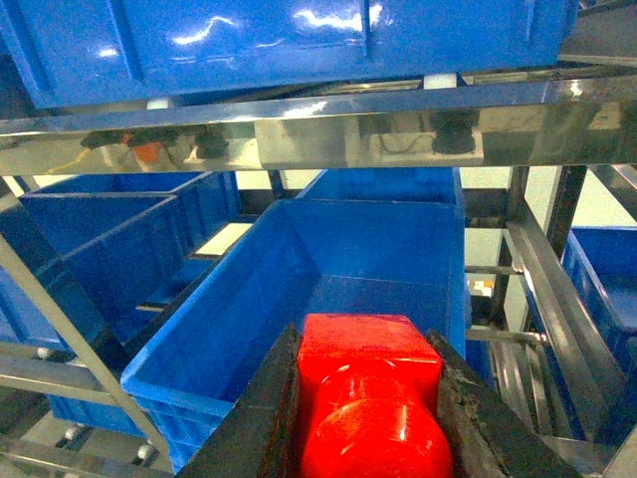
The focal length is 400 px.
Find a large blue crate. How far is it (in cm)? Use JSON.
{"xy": [315, 256], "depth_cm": 78.1}
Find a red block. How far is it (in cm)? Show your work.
Location: (370, 370)
Edges: (301, 396), (436, 396)
Size in the image = 436 - 301 = 135 px
Physical size ≈ 2.8 cm
Depth = focal length × physical size / size in the image = 400 × 2.8 / 135 = 8.3 cm
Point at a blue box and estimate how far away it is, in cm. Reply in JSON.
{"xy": [593, 273], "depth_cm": 95.3}
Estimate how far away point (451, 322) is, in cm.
42.8
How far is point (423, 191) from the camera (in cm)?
109.0
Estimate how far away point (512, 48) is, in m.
0.257
